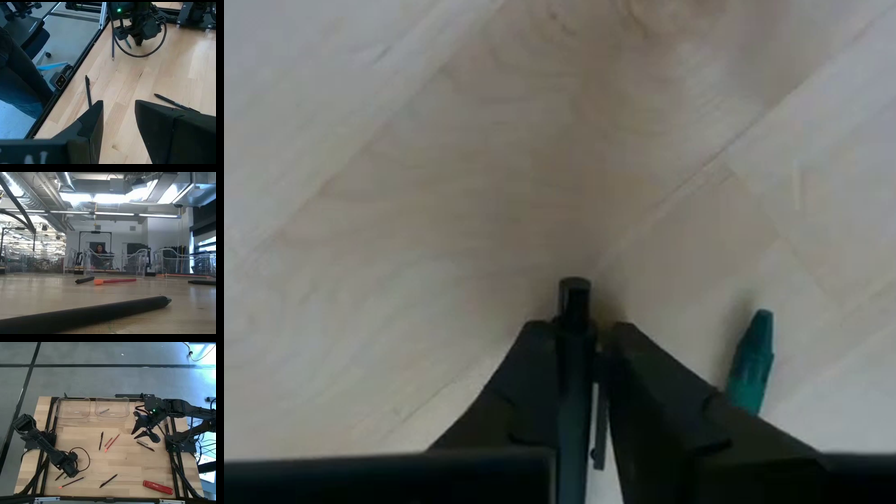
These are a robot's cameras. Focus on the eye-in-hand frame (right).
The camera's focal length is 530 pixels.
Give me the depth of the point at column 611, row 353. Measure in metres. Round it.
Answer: approximately 0.09m
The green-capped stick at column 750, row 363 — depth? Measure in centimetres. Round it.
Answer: approximately 10cm
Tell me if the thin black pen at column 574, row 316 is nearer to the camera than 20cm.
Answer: yes
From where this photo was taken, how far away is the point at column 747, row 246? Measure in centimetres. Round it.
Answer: approximately 10cm
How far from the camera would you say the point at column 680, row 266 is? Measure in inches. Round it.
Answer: approximately 4in
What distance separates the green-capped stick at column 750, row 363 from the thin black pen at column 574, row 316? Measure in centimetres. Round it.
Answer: approximately 4cm
